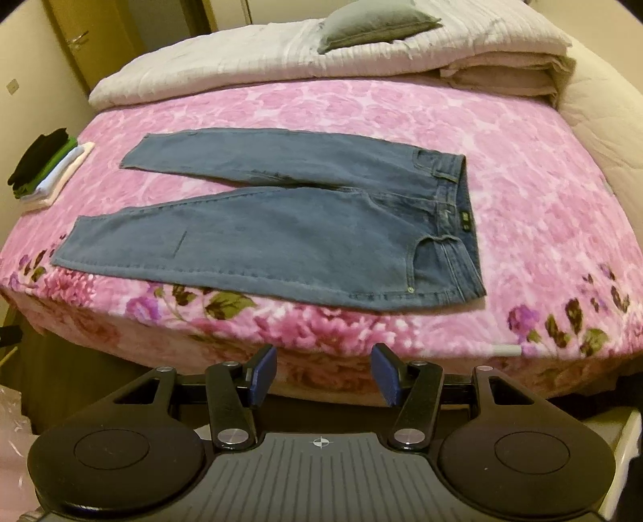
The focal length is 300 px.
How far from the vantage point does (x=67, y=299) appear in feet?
1.643

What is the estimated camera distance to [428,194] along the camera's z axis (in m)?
0.509

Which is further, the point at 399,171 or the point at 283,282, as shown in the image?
the point at 399,171

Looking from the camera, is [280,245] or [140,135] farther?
[140,135]

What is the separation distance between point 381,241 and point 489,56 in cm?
79.3

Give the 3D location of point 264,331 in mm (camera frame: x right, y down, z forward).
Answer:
(-79, 81, 433)

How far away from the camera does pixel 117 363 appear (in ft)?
3.300

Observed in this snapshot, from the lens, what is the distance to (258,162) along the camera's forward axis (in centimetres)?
62.7

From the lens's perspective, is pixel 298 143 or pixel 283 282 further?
pixel 298 143

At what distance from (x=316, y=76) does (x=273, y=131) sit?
32.6 centimetres

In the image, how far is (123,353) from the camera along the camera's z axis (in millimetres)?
669

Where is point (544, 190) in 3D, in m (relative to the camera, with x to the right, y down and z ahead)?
(0.509, -0.192, 0.510)

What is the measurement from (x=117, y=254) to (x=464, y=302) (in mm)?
663

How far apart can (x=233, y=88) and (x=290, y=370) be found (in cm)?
92.3

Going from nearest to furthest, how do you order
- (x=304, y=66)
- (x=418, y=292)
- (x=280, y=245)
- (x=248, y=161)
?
(x=418, y=292) < (x=280, y=245) < (x=248, y=161) < (x=304, y=66)

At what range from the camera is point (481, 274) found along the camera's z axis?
0.430 metres

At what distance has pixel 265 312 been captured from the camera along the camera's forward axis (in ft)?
1.444

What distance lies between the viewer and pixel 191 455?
4.9 centimetres

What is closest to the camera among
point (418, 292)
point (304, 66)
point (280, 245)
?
point (418, 292)

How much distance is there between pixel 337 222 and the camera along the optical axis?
495mm

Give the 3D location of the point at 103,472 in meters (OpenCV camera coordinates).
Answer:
(-0.041, 0.038, 0.037)

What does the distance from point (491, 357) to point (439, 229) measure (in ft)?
0.737

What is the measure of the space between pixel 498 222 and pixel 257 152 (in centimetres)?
53.7
